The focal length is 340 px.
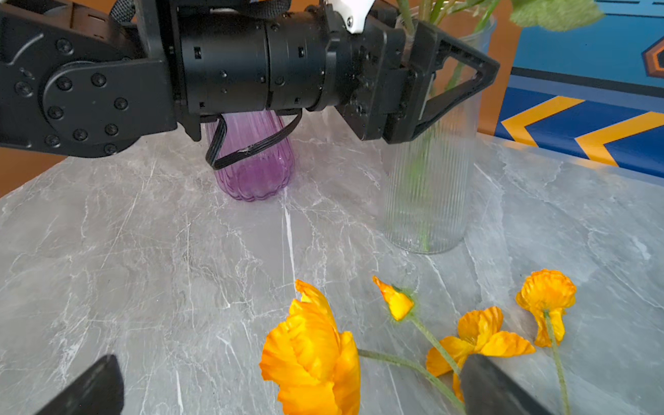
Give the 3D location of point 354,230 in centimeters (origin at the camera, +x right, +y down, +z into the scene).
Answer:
(2.3, 2.3, 38.7)

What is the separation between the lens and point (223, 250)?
0.378 m

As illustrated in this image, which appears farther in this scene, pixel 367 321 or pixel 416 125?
pixel 367 321

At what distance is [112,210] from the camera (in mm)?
434

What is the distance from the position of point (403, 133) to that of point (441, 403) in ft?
0.617

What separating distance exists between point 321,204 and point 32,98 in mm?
312

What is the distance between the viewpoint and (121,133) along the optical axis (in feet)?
0.506

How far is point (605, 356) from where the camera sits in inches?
11.56

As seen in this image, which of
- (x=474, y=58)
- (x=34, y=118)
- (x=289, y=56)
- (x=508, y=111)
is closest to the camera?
(x=34, y=118)

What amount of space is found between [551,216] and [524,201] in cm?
2.7

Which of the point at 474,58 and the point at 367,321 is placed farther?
the point at 367,321

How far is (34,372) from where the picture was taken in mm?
296

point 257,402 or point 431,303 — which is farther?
point 431,303

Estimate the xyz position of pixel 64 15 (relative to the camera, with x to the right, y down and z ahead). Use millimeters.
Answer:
(-126, -85, 141)

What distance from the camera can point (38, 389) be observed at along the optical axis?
0.943 feet

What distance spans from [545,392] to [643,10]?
0.348 metres

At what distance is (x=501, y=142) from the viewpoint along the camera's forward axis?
0.472 m

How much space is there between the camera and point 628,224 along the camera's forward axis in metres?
0.374

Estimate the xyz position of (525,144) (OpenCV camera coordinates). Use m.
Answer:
(0.244, -0.078, 0.467)

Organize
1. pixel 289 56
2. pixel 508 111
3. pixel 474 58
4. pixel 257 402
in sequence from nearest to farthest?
pixel 289 56 < pixel 474 58 < pixel 257 402 < pixel 508 111

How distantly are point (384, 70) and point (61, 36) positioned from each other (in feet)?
0.513

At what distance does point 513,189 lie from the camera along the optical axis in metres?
0.416

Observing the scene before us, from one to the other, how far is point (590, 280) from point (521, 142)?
0.731 feet
